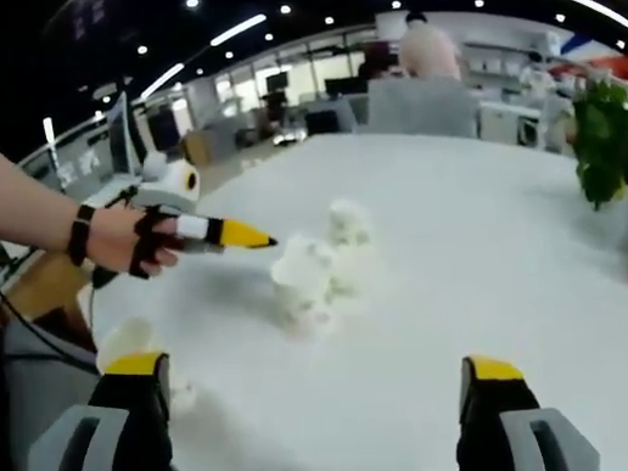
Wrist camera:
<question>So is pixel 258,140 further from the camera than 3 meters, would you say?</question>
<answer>yes</answer>
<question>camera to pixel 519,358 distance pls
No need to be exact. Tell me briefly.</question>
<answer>Approximately 0.2 meters.</answer>
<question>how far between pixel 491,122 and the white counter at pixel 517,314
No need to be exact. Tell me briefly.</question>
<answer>2.7 meters or so.</answer>
